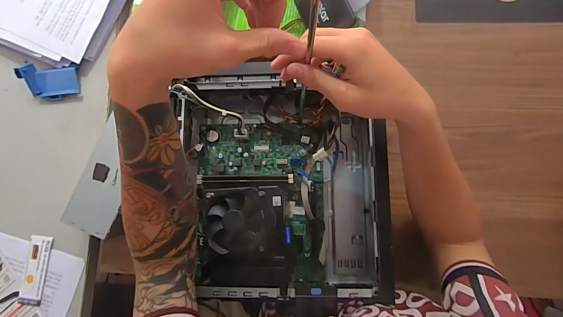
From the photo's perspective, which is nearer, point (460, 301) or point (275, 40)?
point (275, 40)

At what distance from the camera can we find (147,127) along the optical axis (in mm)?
232

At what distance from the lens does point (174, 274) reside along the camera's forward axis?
32.4 centimetres

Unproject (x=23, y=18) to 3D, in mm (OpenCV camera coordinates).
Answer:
(-444, -240, 508)

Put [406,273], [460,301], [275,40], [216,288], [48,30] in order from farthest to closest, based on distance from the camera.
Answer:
[48,30] > [406,273] > [216,288] > [460,301] > [275,40]

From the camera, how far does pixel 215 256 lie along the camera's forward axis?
0.410 m

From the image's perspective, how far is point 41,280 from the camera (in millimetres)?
494

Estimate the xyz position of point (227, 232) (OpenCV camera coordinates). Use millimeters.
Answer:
(-76, 103, 417)

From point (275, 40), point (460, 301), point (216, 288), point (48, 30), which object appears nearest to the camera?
point (275, 40)

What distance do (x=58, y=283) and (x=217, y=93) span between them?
0.409 m

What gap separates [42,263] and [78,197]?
165mm

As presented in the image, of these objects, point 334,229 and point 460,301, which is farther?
point 334,229

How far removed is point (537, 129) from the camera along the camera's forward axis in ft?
1.528

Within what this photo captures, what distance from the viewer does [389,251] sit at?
0.372 meters

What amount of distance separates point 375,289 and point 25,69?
0.643 meters

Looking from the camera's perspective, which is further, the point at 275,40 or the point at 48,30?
the point at 48,30

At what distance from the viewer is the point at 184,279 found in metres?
0.328

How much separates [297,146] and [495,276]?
0.297 meters

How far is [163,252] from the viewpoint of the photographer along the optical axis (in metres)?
0.307

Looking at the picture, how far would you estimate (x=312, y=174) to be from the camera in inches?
18.52

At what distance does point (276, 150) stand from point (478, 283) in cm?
31.0

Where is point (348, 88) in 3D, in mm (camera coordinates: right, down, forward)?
(60, -63, 269)

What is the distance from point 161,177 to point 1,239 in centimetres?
45.5
